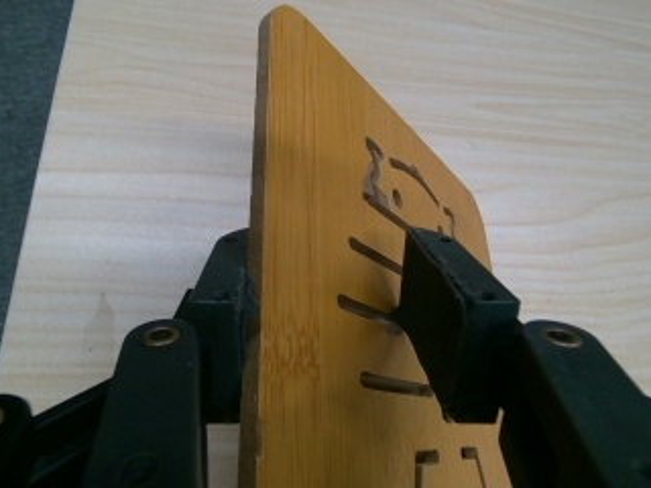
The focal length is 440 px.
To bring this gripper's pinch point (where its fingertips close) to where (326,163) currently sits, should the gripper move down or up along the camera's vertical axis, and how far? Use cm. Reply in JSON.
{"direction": "up", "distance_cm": 2.6}

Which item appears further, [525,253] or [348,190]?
[525,253]

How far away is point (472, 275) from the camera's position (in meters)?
0.084

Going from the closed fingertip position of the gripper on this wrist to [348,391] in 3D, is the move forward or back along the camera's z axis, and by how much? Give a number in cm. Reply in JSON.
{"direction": "back", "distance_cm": 2.7}

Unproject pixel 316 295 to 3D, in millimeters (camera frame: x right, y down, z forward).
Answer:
(-2, 10, 87)

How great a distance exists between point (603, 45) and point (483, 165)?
147 mm

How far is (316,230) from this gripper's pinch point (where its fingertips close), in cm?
2.5

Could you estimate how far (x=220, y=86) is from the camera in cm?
20.3

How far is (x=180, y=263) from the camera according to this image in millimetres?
165

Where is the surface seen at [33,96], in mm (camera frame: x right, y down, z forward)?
(-589, -298, 847)

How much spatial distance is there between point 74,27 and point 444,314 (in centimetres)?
21.1

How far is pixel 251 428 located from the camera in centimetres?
6.8

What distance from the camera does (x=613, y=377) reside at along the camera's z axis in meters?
0.064

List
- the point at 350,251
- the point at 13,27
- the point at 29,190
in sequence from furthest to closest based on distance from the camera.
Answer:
the point at 13,27
the point at 29,190
the point at 350,251

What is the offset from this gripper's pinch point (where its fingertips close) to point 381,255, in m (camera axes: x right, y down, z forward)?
(0.013, -0.005, 0.003)

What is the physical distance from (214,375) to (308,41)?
8.3cm

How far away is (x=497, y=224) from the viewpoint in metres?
0.210

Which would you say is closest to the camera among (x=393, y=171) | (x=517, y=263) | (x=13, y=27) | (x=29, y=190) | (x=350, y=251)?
(x=350, y=251)

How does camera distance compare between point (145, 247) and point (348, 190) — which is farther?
point (145, 247)

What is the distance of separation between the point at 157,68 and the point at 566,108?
0.723 ft

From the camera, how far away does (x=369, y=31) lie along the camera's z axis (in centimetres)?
24.3

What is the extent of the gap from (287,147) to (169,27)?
0.162m

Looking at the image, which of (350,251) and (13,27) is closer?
(350,251)

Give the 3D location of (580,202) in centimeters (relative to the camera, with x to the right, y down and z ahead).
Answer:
(12.8, -2.1, 22.9)

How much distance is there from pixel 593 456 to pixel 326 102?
8.9 cm

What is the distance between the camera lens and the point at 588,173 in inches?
9.41

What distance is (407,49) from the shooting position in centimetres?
24.5
